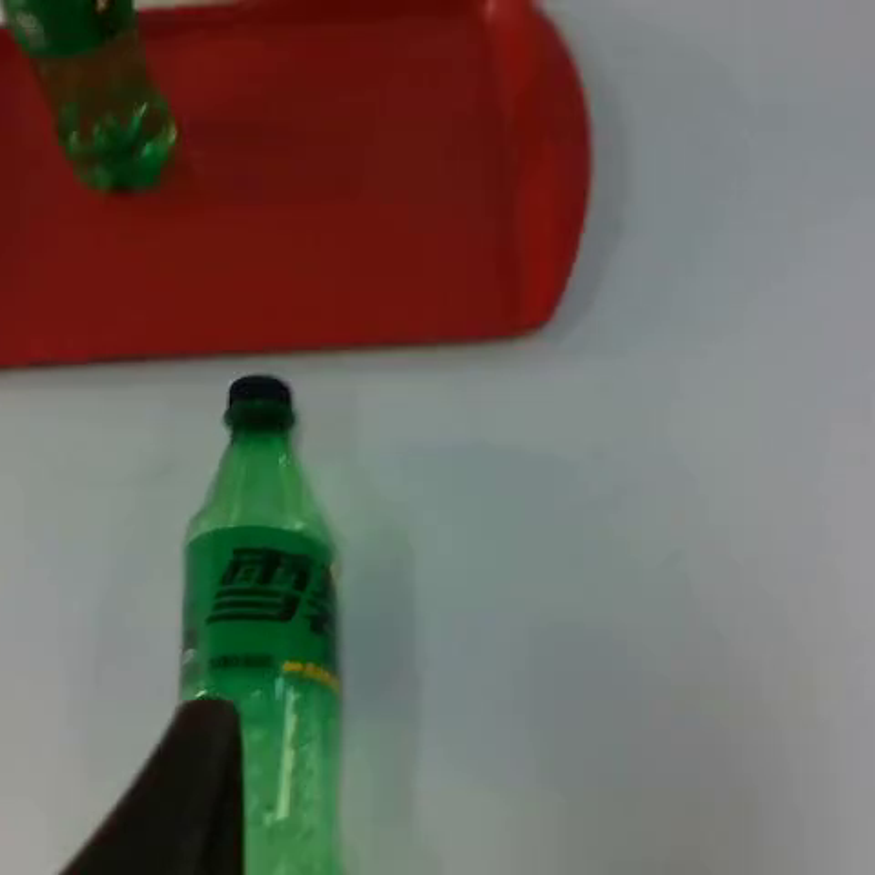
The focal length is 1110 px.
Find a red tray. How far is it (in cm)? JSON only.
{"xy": [374, 183], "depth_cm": 58.3}
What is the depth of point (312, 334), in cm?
53.1
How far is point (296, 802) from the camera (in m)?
0.382
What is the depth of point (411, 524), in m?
0.476
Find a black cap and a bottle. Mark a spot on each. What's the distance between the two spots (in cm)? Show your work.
Black cap: pixel (257, 400), depth ≈ 47.0 cm
Bottle: pixel (261, 555), depth ≈ 41.3 cm
Difference in the image plane ≈ 6.2 cm
Depth difference = 47.0 − 41.3 = 5.7 cm
Distance = √(difference in the image plane² + depth difference²) = √(6.2² + 5.7²) = 8.4 cm
